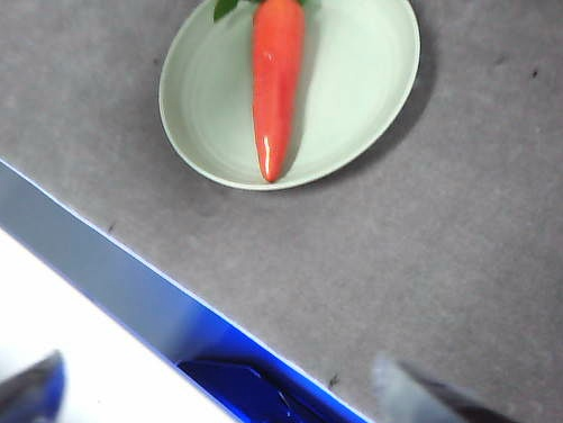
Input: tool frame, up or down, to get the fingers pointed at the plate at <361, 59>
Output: up
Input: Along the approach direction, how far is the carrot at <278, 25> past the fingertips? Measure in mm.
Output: 299 mm
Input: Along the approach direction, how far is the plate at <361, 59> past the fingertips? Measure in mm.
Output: 298 mm
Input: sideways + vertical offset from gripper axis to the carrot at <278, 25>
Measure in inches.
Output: 1.6 in right, then 4.1 in up
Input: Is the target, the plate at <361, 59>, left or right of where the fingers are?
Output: right
